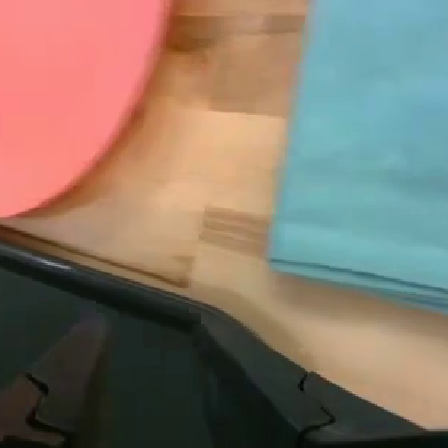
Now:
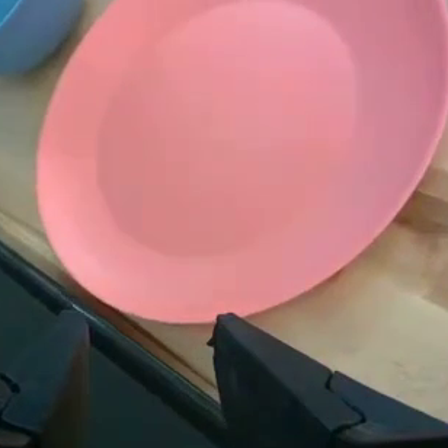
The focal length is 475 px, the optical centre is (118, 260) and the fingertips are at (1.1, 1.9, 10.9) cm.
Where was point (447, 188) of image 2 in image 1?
[200, 4]
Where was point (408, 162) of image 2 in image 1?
out of view
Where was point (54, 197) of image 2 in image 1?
out of view
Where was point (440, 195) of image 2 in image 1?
[196, 13]
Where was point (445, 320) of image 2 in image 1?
[229, 121]
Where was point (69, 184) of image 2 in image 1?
out of view
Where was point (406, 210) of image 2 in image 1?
[173, 36]
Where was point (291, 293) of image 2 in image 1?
[103, 145]
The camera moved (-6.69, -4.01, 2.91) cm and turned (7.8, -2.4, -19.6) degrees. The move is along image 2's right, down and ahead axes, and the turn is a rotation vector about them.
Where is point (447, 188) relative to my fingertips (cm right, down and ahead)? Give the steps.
In image 1: (200, 4)
Lens distortion: small
Corrected for the turn = (200, 4) rotated by (-7.8, 2.4, 19.6) degrees = (282, 121)
Shift in x = 282 - 447 = -165 px
Pixels from centre = 282 - 118 = 164 px
Depth = (focal length * move right - pixels from centre * move ahead) / shift = (475 * (-6.69) - 164 * 2.91) / (-165) = (-3177.75 - 477.24) / (-165) = -3654.99 / (-165) = 22.2 cm
Right of the camera ~ 15.6 cm
Down from the camera ~ -3.4 cm
Offset = (right, down, depth) - fingertips = (15.6, -3.4, 22.2) - (1.1, 1.9, 10.9) = (14.5, -5.3, 11.3) cm
Between the fingers? no
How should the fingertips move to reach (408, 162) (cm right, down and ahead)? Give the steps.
In image 1: out of view, so can't triangulate
Estimated depth ~ 21.7 cm
Right of the camera ~ 13.4 cm
Down from the camera ~ -4.6 cm
Offset = (right, down, depth) - fingertips = (13.4, -4.6, 21.7) - (1.1, 1.9, 10.9) = (12.3, -6.5, 10.8) cm
Between the fingers? no
